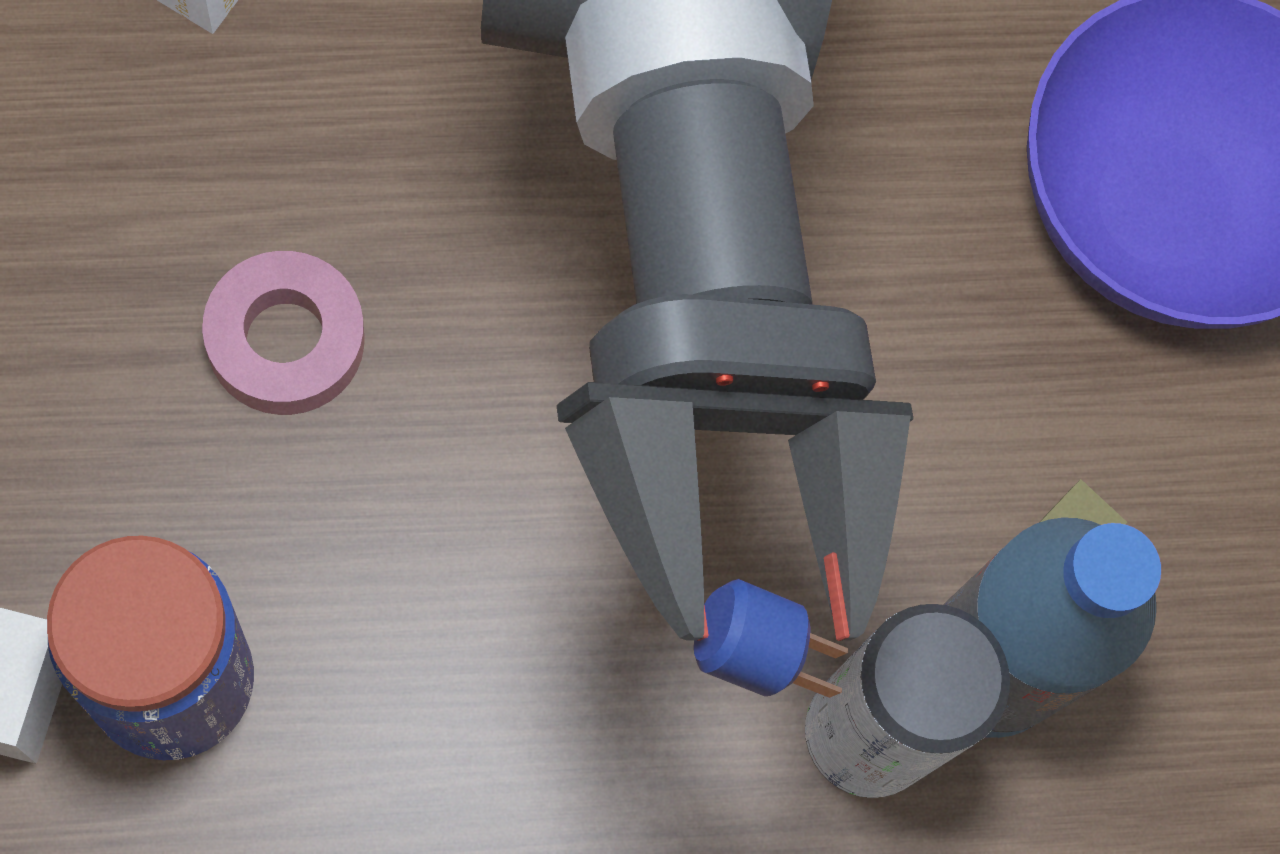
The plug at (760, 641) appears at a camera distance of 65.4 cm.
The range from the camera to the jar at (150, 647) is 79.7 cm.
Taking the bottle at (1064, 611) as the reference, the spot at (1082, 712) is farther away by 15.2 cm.
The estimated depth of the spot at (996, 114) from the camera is 101.6 cm.
